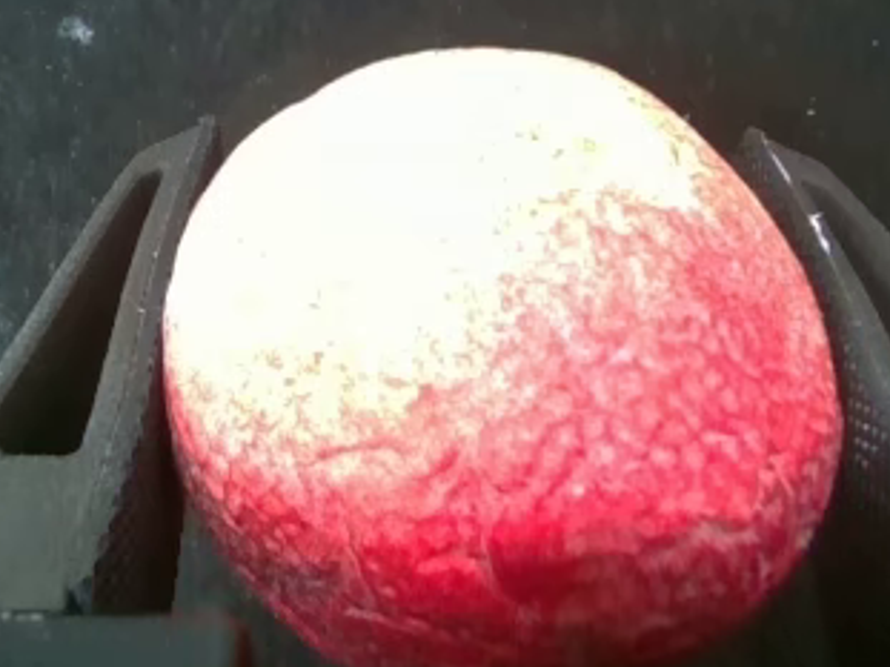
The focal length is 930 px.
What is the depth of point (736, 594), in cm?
7.8
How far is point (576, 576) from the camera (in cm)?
7.4
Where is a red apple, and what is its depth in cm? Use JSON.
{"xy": [505, 387], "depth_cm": 7.6}
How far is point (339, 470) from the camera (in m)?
0.077
